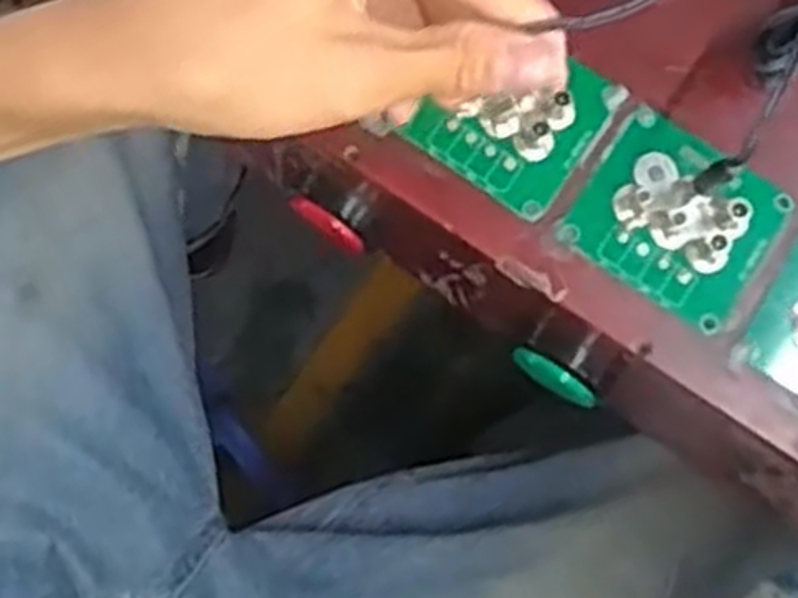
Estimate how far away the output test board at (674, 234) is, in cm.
41.8
